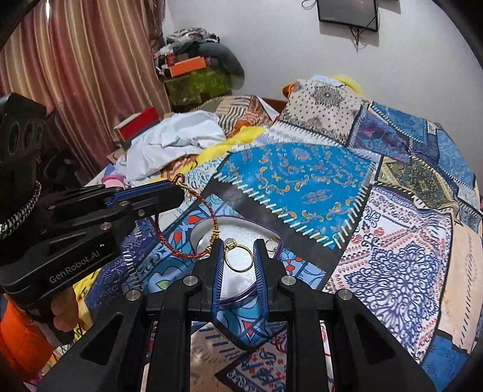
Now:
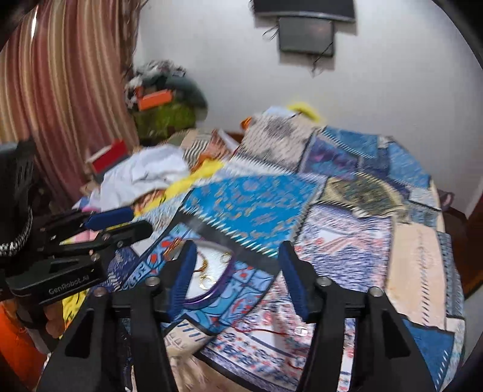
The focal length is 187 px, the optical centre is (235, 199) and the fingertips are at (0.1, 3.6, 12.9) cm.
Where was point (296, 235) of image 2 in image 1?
[354, 222]
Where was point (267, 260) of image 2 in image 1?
[320, 251]
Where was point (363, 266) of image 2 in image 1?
[428, 272]
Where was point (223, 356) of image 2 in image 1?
[256, 383]
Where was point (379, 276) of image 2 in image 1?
[438, 285]
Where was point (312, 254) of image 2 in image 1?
[372, 247]
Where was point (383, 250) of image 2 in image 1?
[444, 253]
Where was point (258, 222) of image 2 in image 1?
[310, 200]
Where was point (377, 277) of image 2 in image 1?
[437, 286]
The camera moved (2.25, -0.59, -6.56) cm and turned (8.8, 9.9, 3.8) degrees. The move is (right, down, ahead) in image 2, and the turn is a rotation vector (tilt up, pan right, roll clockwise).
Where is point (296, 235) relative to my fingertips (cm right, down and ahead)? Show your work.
Same point in image 1: (354, 222)
Lens distortion: too large to triangulate
Estimated depth ≈ 28.9 cm
Right of the camera ≈ 9.9 cm
Down from the camera ≈ 5.9 cm
From the fingertips = (right, down, depth) − fingertips = (9.9, 5.9, 28.9) − (0.1, 3.6, 12.9) = (9.8, 2.3, 16.0) cm
Between the fingers? no
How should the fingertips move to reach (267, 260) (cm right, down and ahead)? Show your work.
Same point in image 1: (320, 251)
Lens distortion: too large to triangulate
Estimated depth ≈ 26.6 cm
Right of the camera ≈ 4.8 cm
Down from the camera ≈ 9.2 cm
From the fingertips = (right, down, depth) − fingertips = (4.8, 9.2, 26.6) − (0.1, 3.6, 12.9) = (4.7, 5.6, 13.7) cm
Between the fingers? no
